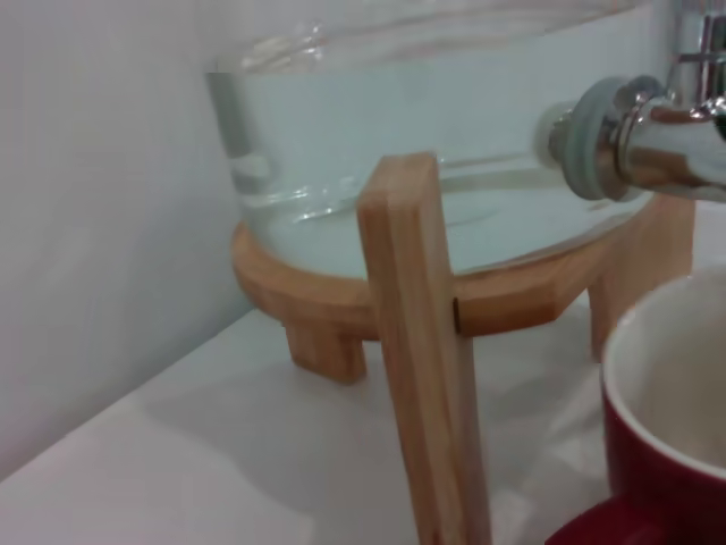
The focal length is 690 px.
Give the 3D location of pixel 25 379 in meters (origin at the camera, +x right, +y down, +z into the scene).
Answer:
(-0.157, 0.049, 0.331)

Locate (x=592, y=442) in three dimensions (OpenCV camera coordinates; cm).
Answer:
(9.3, 6.5, 27.4)

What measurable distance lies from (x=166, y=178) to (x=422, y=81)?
229 millimetres

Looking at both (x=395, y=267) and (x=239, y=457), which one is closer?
(x=395, y=267)

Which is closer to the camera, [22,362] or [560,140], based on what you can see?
[560,140]

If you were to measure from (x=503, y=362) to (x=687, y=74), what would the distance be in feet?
0.62

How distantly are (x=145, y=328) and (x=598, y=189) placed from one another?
0.884 feet

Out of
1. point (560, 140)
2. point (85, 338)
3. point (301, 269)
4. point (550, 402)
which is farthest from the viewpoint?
point (85, 338)

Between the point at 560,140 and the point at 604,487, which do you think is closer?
the point at 560,140

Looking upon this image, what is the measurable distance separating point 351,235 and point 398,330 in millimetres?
46

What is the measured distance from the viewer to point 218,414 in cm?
33.5

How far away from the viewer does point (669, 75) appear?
6.64 inches

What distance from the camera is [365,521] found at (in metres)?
0.26

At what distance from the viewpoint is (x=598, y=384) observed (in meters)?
0.30

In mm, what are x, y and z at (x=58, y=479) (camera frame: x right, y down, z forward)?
(-133, 91, 313)

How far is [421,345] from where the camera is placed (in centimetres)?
16.5

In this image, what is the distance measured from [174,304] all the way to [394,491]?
0.599ft

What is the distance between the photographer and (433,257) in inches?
6.47

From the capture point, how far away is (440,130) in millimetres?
181

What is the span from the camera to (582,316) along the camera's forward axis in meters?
0.36

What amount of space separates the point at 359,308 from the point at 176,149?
0.22 metres

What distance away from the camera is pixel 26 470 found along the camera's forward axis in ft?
1.06

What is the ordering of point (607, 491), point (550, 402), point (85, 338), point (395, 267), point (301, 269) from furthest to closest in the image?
point (85, 338) → point (550, 402) → point (607, 491) → point (301, 269) → point (395, 267)
